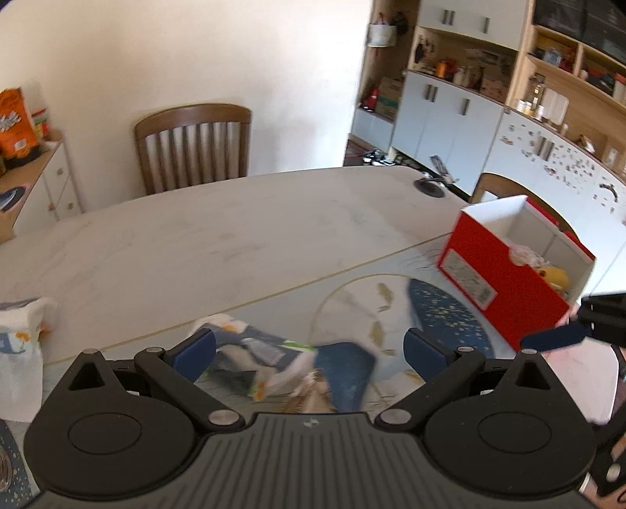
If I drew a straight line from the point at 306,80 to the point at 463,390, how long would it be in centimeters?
132.2
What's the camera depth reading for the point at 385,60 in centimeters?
249.6
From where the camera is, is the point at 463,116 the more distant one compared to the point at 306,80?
Yes.
